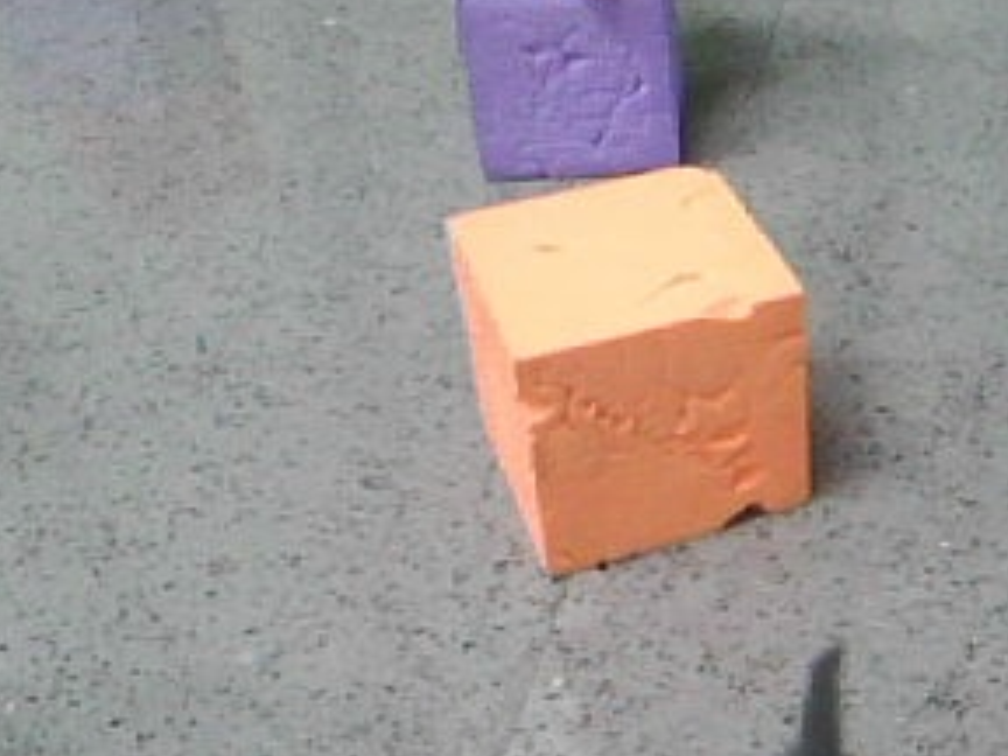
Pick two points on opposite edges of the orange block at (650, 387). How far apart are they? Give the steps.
Physical span ~ 8.0 cm
Edge pixels: (604, 185), (685, 536)
Span in the image = sqrt((685 - 604)**2 + (536 - 185)**2) = 360 px
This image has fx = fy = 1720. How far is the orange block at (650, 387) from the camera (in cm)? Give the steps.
Depth = focal length * physical span / span in the image = 1720 * 8.0 / 360 = 38.2 cm
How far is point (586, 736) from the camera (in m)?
0.341
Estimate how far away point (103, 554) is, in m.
0.389
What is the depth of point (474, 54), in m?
0.486
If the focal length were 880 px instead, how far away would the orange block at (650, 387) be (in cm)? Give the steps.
Depth = focal length * physical span / span in the image = 880 * 8.0 / 360 = 19.6 cm
